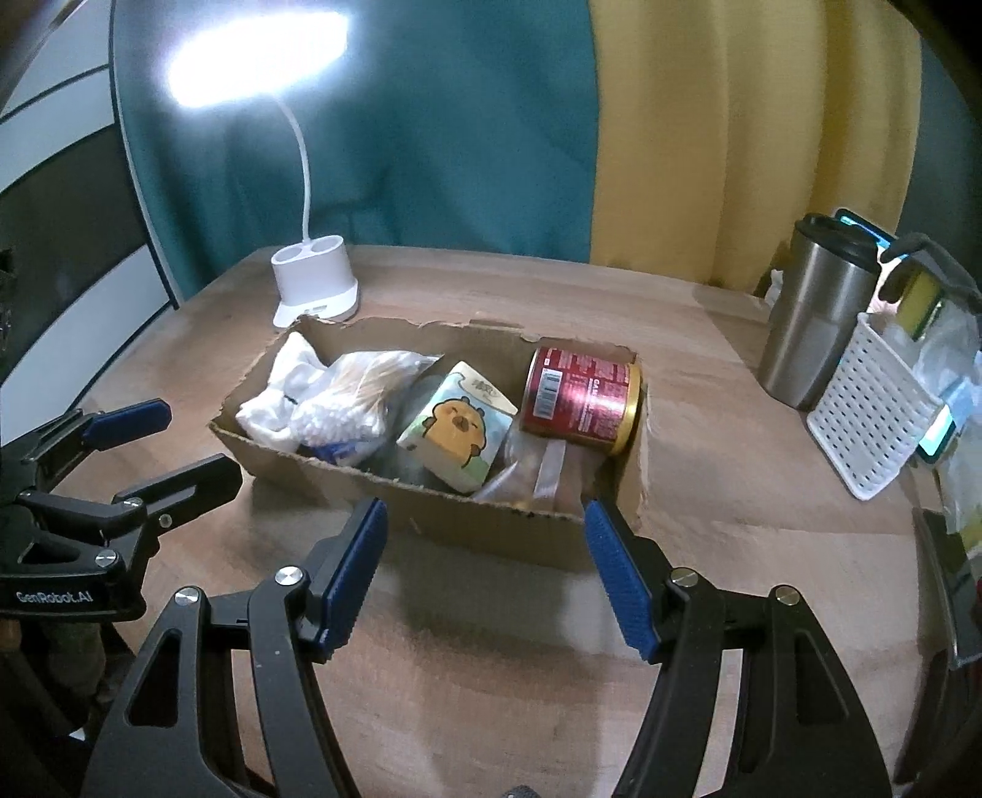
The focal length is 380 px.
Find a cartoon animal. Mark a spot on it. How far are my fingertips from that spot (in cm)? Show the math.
Where the fingertips would meet: at (487, 510), depth ≈ 12.9 cm
Cartoon animal: at (455, 425), depth ≈ 19.5 cm
Ahead = object depth - fingertip depth = 19.5 - 12.9 = 6.6 cm
Right of the fingertips ≈ -1.6 cm
Down from the fingertips ≈ -2.6 cm
Distance = √(ahead² + right² + down²) = √(6.6² + (-1.6)² + (-2.6)²) = 7.3 cm
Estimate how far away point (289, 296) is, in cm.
39.1
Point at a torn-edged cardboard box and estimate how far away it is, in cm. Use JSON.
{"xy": [544, 538], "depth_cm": 16.6}
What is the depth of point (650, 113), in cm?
28.3
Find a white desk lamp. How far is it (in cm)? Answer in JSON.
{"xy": [329, 286], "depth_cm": 39.7}
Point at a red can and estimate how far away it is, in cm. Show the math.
Location: (577, 397)
Edges: (525, 389), (637, 412)
Apparent size = √((637 - 525)² + (412 - 389)²) = 114 px
Real size ≈ 6.2 cm
Depth = focal length × real size / apparent size = 380 × 6.2 / 114 = 20.7 cm
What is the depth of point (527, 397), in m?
0.205
